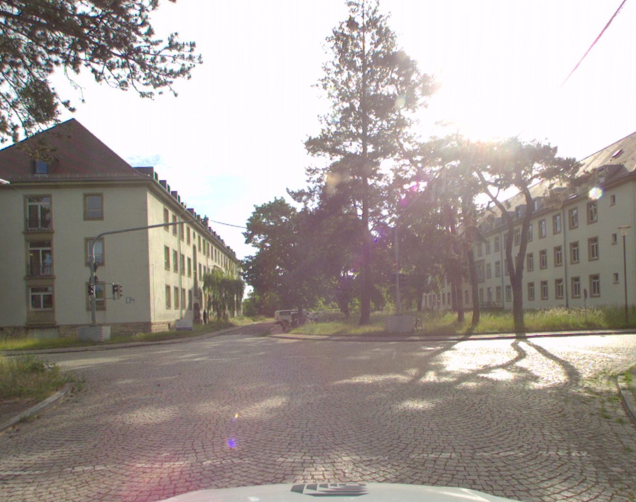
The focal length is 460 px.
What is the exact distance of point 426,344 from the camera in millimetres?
18890

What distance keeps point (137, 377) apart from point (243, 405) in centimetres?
550

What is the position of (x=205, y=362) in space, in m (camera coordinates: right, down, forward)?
(-3.61, 3.54, 14.42)

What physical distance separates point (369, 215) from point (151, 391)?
27.8 metres

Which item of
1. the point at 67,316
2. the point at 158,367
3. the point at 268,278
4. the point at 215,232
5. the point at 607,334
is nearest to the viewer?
the point at 158,367

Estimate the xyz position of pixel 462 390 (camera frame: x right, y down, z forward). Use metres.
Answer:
(2.70, 2.59, 8.36)

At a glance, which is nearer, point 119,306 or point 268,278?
point 119,306

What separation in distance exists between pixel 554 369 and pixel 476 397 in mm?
4914

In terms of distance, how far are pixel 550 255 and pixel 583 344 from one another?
38605 millimetres

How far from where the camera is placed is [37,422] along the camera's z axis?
675 centimetres

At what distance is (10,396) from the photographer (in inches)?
322

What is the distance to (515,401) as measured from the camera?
23.4ft

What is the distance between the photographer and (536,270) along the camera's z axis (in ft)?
179

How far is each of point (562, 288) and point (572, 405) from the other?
48.5m

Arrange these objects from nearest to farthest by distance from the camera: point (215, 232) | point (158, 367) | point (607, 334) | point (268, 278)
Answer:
point (158, 367) → point (607, 334) → point (268, 278) → point (215, 232)

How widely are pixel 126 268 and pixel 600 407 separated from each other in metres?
35.2

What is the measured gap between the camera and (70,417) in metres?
6.96

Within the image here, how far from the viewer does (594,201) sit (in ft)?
146

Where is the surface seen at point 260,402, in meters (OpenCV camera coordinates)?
(-0.96, 2.51, 7.47)

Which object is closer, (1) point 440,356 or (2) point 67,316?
(1) point 440,356

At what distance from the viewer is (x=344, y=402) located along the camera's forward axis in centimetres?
722

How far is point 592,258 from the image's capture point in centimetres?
4445

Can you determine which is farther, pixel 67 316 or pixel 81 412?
pixel 67 316
